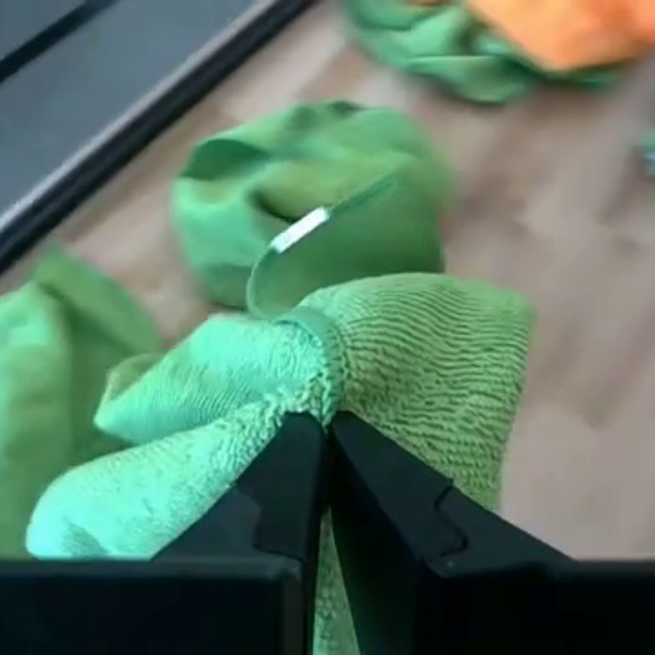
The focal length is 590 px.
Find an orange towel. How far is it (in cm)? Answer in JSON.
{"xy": [575, 35], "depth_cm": 47.3}
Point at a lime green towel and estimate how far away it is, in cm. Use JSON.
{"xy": [308, 157], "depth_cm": 44.6}
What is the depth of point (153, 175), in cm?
47.9
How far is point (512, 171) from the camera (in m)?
0.483
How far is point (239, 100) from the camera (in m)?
0.509
